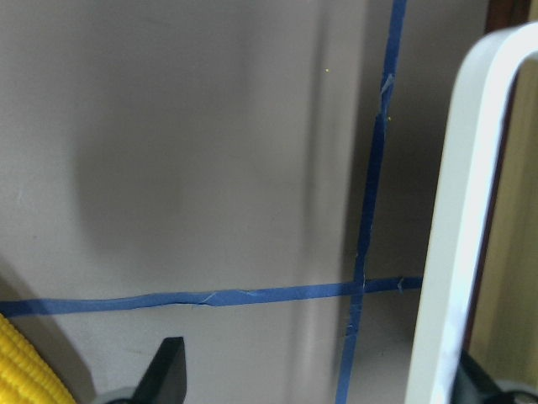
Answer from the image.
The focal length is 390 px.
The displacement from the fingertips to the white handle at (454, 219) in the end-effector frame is 47 millimetres to the right, 56 millimetres up and 27 millimetres back.
